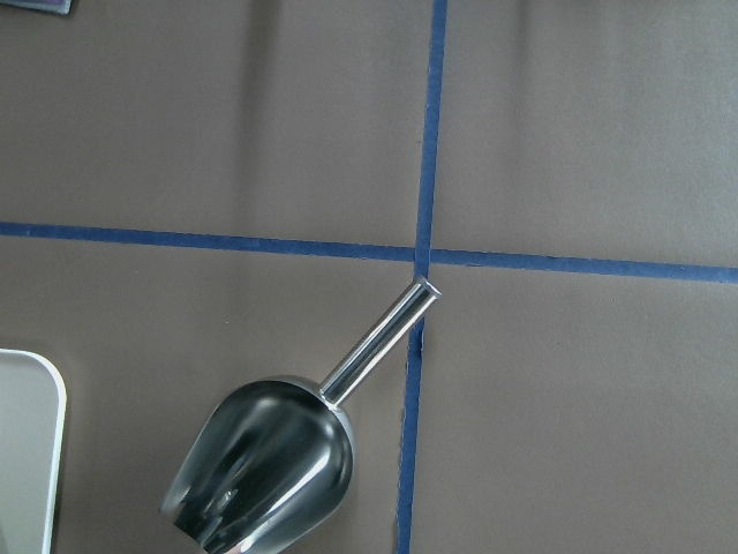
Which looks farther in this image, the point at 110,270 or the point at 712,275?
the point at 110,270

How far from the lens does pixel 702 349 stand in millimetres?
356

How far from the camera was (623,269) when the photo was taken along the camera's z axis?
1.187ft

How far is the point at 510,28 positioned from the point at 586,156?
0.347ft

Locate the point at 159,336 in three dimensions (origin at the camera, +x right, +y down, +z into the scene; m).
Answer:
(-0.150, 0.044, 0.380)

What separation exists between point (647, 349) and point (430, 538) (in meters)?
0.194

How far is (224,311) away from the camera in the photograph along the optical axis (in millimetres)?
378

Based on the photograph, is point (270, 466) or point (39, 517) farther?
point (39, 517)

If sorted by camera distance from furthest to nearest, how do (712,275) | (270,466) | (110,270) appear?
(110,270), (712,275), (270,466)

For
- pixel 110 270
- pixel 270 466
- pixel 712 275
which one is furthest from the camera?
pixel 110 270

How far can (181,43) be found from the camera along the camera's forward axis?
39.2cm

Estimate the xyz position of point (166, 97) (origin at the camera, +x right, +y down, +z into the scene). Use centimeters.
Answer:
(-14.9, -13.0, 39.0)

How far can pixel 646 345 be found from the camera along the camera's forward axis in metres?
0.358

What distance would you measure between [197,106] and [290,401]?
223mm

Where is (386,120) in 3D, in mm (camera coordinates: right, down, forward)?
(12, -110, 379)

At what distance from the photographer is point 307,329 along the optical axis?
0.374 meters

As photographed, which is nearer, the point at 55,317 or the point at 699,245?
the point at 699,245

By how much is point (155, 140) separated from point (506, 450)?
1.087ft

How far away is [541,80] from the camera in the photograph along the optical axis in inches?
14.69

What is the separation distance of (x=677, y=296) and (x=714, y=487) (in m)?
0.128

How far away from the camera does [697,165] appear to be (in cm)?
36.3

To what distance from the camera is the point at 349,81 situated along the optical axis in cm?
38.2

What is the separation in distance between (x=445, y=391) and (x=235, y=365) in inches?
5.81
